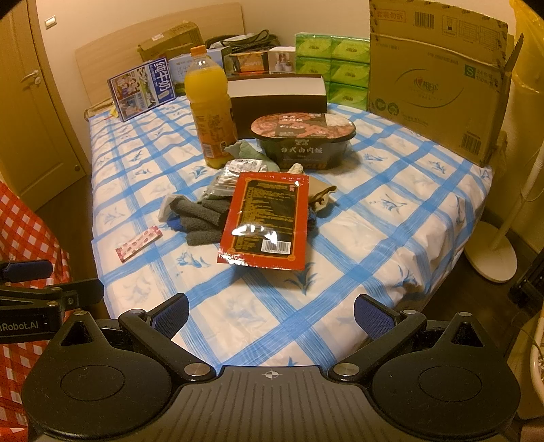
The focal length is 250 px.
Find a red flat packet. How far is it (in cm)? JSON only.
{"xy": [266, 221], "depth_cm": 34.2}
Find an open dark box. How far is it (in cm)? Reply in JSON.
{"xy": [277, 95], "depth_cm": 52.4}
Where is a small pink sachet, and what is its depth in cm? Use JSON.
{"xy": [137, 243], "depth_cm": 40.0}
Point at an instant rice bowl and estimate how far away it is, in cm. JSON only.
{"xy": [302, 139], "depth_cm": 44.1}
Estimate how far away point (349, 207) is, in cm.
42.2
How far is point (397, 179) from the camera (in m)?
0.465
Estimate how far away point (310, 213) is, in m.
0.381
